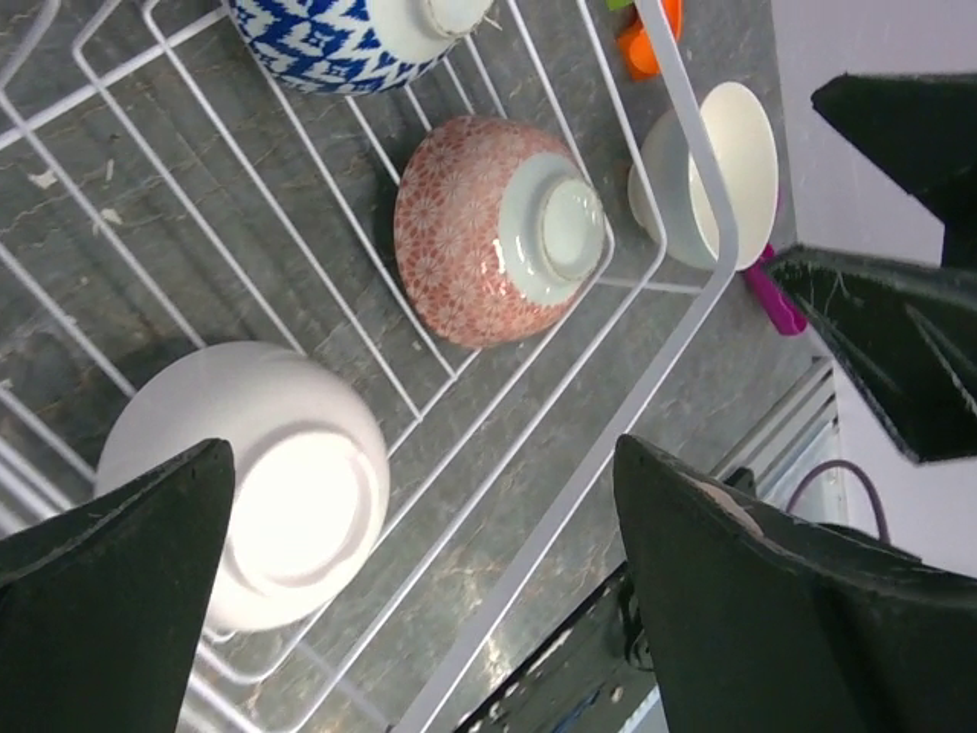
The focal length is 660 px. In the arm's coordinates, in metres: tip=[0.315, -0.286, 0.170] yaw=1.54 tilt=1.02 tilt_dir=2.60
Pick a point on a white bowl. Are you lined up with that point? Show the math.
White bowl: pixel (260, 481)
Where the gripper would land if lowered straight down: (257, 417)
Error right in the image ≈ -0.002 m
Error up in the image ≈ -0.020 m
Image right, in the arm's axes = (cos(yaw), sin(yaw)) = (cos(1.54), sin(1.54)) = (0.031, 1.000)
Image up, in the arm's axes = (-sin(yaw), cos(yaw)) = (-1.000, 0.031)
Move = error right × image right + error up × image up = -0.002 × (0.031, 1.000) + (-0.020) × (-1.000, 0.031) = (0.020, -0.003) m
Goal = tip + move = (0.315, -0.286) + (0.020, -0.003) = (0.335, -0.289) m
Distance to move = √(0.020² + (-0.003)²) = 0.02022 m
Lined up (within 0.02 m)? 0.02022 ≥ 0.02, so no
